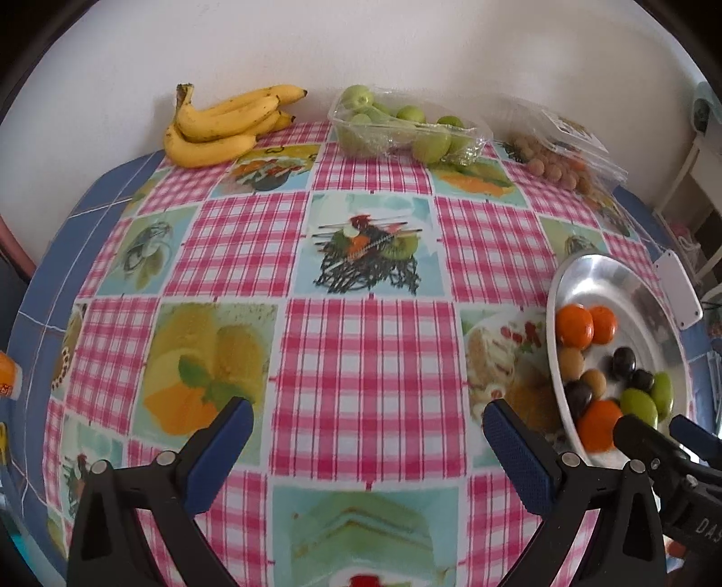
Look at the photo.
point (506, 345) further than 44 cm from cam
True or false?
False.
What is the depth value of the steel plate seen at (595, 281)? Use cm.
20.8 cm.
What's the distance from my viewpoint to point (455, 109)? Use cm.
32.2 cm.
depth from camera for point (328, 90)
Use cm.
31.0 cm.
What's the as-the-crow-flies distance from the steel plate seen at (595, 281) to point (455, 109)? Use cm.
32.1 cm.
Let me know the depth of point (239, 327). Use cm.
19.0 cm.
